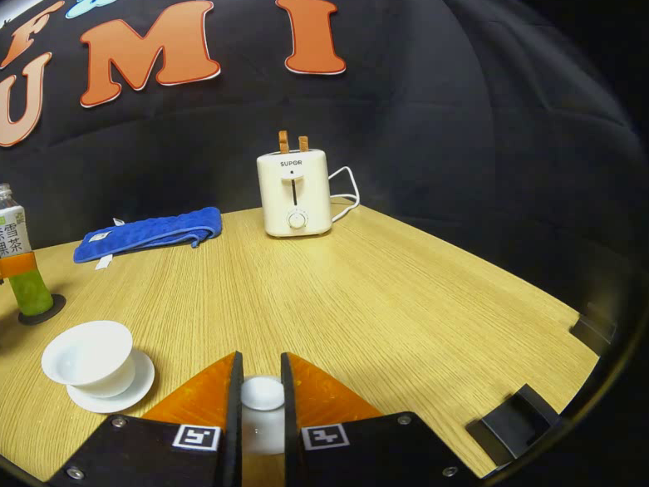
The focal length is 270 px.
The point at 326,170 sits 47.6 centimeters from the camera.
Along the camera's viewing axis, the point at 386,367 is 18.8 centimeters out.
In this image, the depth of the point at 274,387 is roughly 11.1 centimeters.
